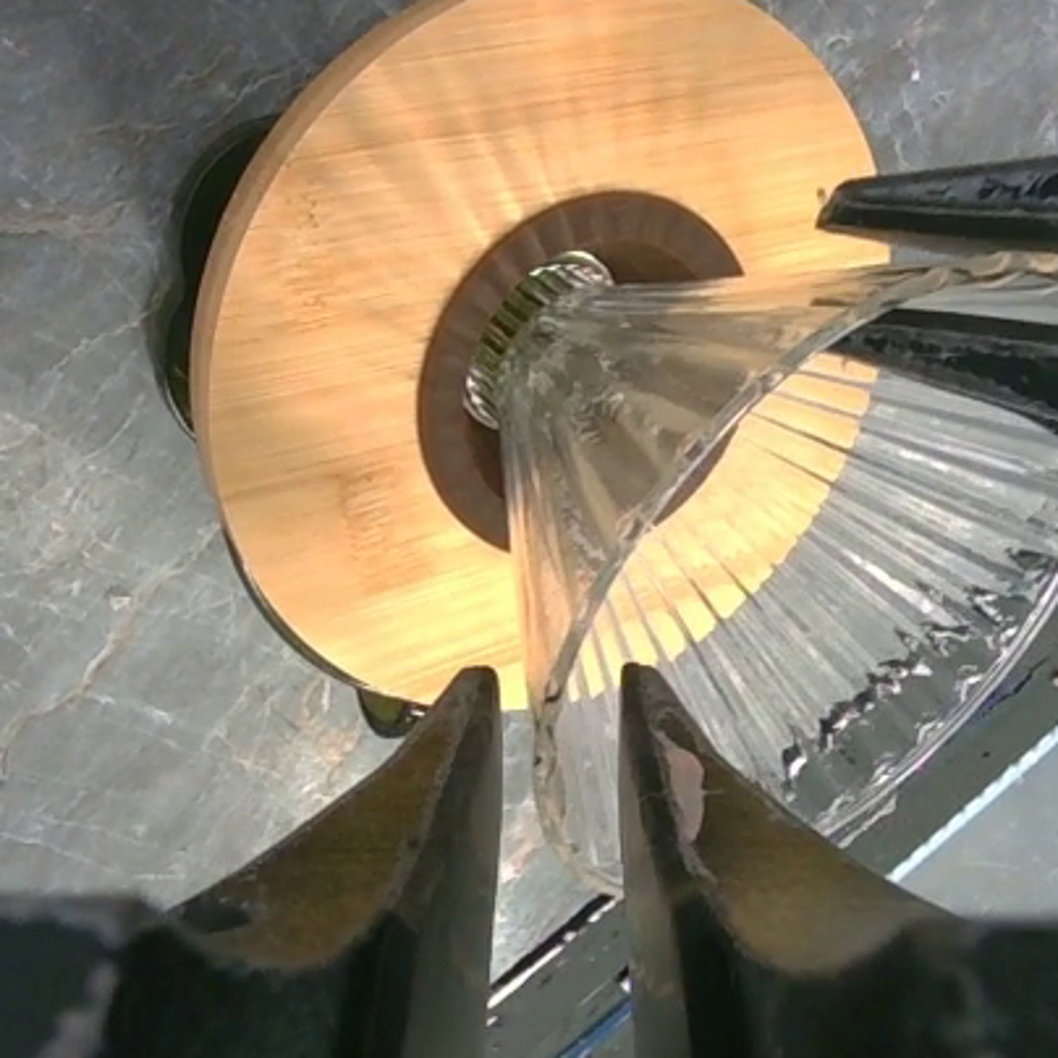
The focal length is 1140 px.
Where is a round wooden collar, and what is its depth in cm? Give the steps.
Pixel: (360, 305)
Edge pixels: (241, 572), (744, 0)
Size in the image = √((744 - 241)² + (572 - 0)²) = 762 px
True size ≈ 10.4 cm
Distance = focal length · true size / size in the image = 1140 · 10.4 / 762 = 15.6 cm
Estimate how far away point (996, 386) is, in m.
0.11
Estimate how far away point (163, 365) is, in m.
0.24
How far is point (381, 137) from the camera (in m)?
0.14
